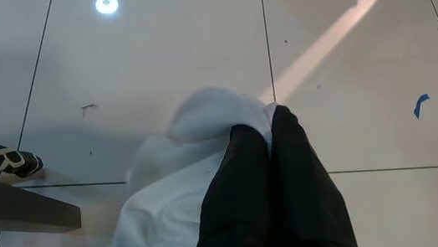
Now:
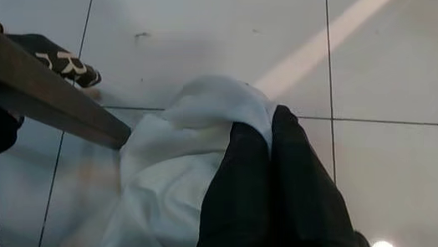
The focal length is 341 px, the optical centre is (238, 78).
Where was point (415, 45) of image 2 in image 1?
[353, 96]
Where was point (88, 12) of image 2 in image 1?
[32, 87]
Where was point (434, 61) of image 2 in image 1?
[372, 109]
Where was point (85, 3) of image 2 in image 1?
[29, 77]
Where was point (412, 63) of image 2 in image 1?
[352, 112]
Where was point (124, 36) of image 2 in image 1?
[71, 108]
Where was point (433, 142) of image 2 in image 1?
[378, 188]
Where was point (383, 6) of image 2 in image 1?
[321, 61]
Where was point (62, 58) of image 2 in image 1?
out of view
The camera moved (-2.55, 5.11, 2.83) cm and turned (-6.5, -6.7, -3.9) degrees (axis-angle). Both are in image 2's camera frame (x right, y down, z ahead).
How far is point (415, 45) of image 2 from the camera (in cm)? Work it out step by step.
In image 1: (353, 96)
Lens distortion: small
Without the rotation = (353, 96) rotated by (6.5, 6.7, 3.9) degrees = (399, 67)
Disparity in y = 67 - 45 = 22 px
Pixels from centre = 67 - 78 = -11 px
Depth = (focal length · move down - pixels from centre · move ahead) / disparity = (341 · 5.11 - (-11) · 2.83) / 22 = (1742.51 - (-31.13)) / 22 = 1773.64 / 22 = 80.6 cm
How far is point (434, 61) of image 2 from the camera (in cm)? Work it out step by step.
In image 1: (372, 109)
Lens distortion: small
Without the rotation = (372, 109) rotated by (6.5, 6.7, 3.9) degrees = (418, 82)
Disparity in y = 82 - 61 = 21 px
Pixels from centre = 82 - 78 = 4 px
Depth = (focal length · move down - pixels from centre · move ahead) / disparity = (341 · 5.11 - 4 · 2.83) / 21 = (1742.51 - 11.32) / 21 = 1731.19 / 21 = 82.4 cm
